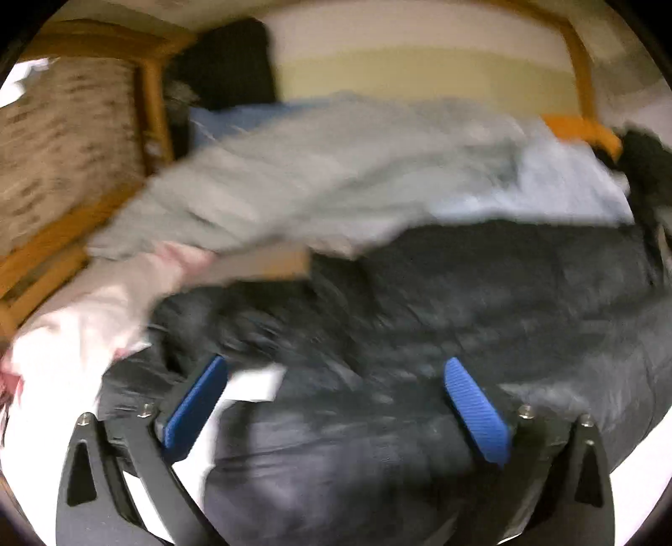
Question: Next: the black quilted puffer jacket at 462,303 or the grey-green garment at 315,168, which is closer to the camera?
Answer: the black quilted puffer jacket

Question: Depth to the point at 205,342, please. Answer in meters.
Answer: 0.232 meters

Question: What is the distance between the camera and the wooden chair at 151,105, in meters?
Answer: 0.719 meters

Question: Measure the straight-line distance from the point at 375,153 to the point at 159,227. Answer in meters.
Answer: 0.539 meters

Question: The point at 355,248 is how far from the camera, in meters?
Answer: 0.466 meters

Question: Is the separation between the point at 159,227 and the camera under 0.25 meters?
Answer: nope

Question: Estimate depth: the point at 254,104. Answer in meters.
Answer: 0.784 meters

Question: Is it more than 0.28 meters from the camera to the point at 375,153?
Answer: yep

